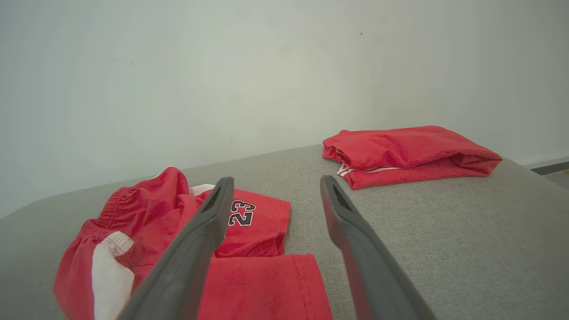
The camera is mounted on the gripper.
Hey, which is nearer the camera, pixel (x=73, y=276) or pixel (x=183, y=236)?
pixel (x=183, y=236)
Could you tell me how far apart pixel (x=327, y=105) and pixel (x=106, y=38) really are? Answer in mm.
564
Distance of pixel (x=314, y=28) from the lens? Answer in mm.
501
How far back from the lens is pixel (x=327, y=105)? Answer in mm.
579
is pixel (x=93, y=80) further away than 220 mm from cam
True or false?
True
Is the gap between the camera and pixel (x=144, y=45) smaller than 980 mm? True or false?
True
